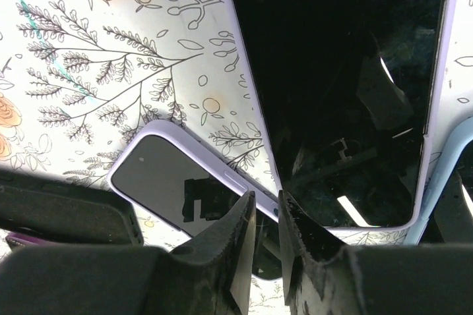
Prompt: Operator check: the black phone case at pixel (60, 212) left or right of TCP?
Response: Left.

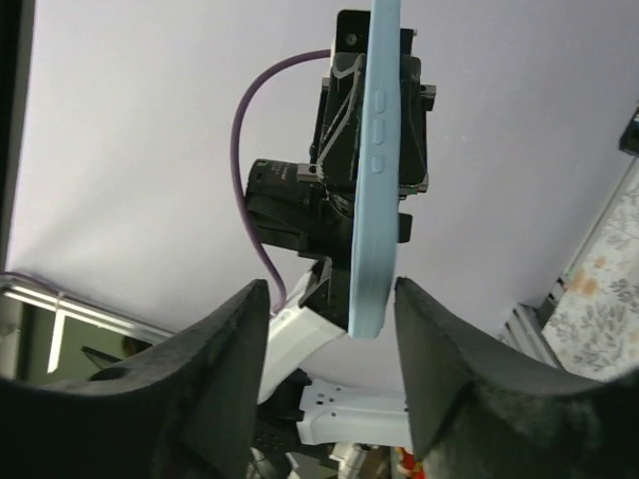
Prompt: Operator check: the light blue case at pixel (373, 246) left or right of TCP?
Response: Right.

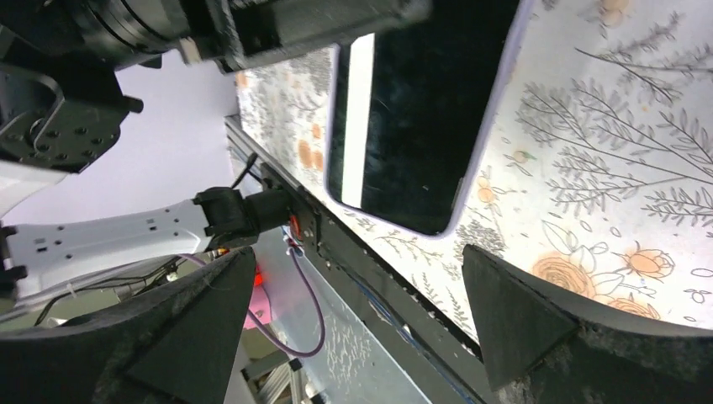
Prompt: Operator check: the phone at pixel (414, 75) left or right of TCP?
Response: Right.

